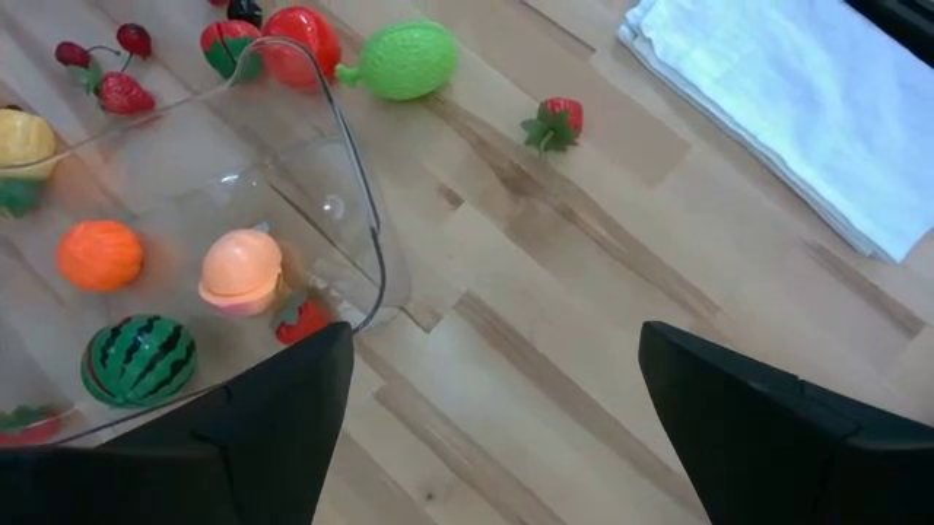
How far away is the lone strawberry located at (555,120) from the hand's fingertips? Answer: I'd put it at 0.234 metres.
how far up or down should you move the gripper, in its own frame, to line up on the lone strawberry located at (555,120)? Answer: Move 0.033 metres up.
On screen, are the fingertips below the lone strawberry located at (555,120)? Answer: Yes.
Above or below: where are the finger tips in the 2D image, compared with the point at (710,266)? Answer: In the 2D image, the finger tips are below the point at (710,266).
